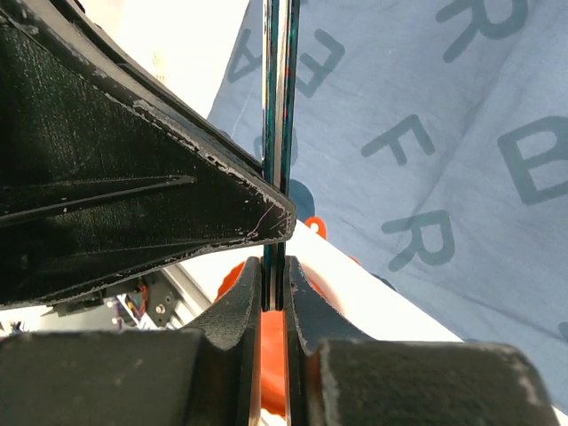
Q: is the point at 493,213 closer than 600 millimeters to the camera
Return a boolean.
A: true
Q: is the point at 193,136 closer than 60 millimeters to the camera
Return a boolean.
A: false
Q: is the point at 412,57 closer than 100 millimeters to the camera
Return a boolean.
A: false
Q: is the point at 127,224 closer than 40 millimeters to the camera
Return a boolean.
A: false
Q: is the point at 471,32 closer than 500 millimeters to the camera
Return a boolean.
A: true
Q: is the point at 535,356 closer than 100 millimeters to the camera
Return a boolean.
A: false
